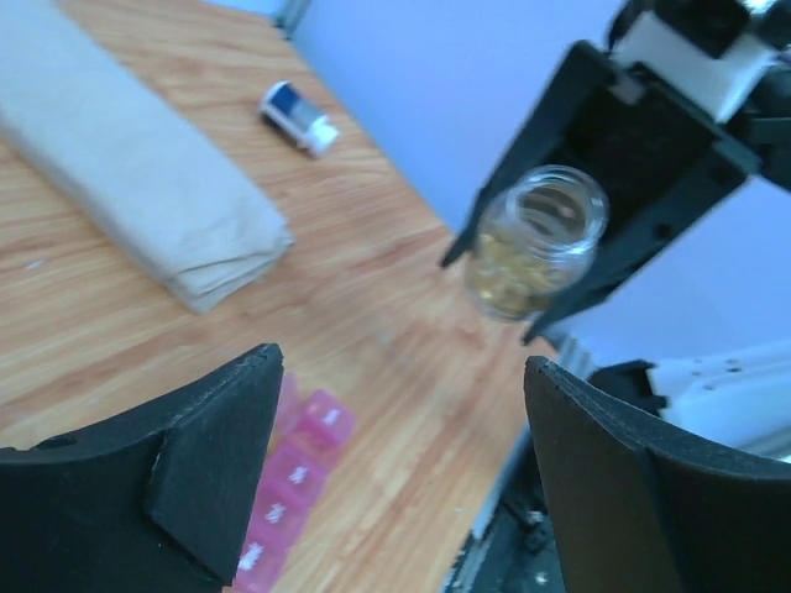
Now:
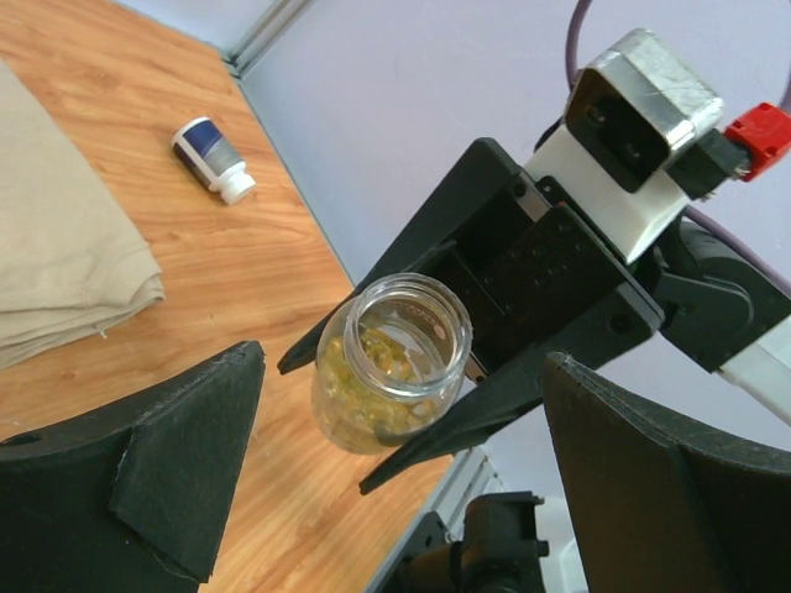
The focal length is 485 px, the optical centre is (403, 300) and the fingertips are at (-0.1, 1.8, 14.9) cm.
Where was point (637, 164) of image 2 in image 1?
[719, 34]
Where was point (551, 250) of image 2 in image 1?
[648, 126]
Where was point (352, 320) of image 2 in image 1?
[515, 204]
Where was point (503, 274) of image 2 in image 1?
[605, 157]
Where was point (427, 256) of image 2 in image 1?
[542, 152]
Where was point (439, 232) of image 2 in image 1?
[550, 131]
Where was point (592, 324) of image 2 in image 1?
[694, 182]
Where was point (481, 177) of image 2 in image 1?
[579, 75]
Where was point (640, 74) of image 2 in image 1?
out of view
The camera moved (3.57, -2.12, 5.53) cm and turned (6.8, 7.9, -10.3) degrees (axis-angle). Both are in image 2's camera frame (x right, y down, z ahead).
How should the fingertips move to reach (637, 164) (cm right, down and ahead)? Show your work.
Match in image 1: (719, 34)
Lens distortion: too large to triangulate
Estimated depth ≈ 17.4 cm
Right of the camera = (x - centre x) · depth / focal length = (637 - 403) · 17.4 / 485 = 8.4 cm
Down from the camera = (y - centre y) · depth / focal length = (164 - 300) · 17.4 / 485 = -4.9 cm
From the fingertips = (right, down, depth) - fingertips = (8.4, -4.9, 17.4) - (-0.1, 1.8, 14.9) = (8.5, -6.7, 2.5) cm
If I closed now, would that point be between the fingertips? no
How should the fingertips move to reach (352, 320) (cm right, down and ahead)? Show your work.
Match in image 1: (515, 204)
Lens distortion: small
With the camera's turn undone = (515, 204) rotated by (-6.8, -7.9, 10.3) degrees = (455, 279)
Disparity in x = 455 - 352 = 103 px
Pixels from centre = 455 - 403 = 52 px
Depth = (focal length · move right - pixels from centre · move ahead) / disparity = (485 · 3.57 - 52 · 5.53) / 103 = (1731.45 - 287.56) / 103 = 1443.89 / 103 = 14.0 cm
Right of the camera = (x - centre x) · depth / focal length = (352 - 403) · 14.0 / 485 = -1.5 cm
Down from the camera = (y - centre y) · depth / focal length = (320 - 300) · 14.0 / 485 = 0.6 cm
From the fingertips = (right, down, depth) - fingertips = (-1.5, 0.6, 14.0) - (-0.1, 1.8, 14.9) = (-1.4, -1.2, -0.9) cm
If I closed now, would that point be between the fingertips? maybe
